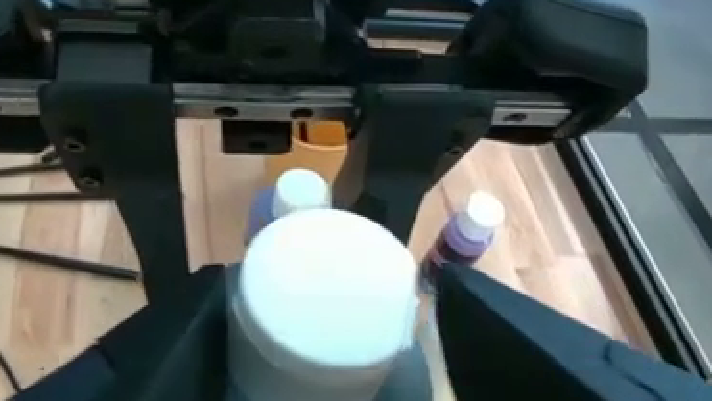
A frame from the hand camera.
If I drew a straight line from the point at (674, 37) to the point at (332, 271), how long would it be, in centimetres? Approximately 274.6 cm
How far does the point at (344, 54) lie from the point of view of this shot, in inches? Approximately 6.2 in
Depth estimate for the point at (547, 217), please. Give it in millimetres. Approximately 588 mm
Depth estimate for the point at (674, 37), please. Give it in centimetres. Approximately 247.9 cm
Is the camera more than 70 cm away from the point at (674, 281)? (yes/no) Yes
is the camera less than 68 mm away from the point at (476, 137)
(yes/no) No
